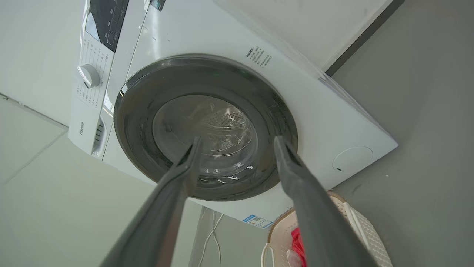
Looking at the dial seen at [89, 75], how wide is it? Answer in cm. Best guess: 4.7 cm.
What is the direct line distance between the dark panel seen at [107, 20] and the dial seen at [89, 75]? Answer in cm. Straight line: 14.2 cm.
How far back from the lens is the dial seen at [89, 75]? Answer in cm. It's 42.7 cm away.
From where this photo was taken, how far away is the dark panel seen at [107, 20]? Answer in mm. Roughly 368 mm from the viewpoint.
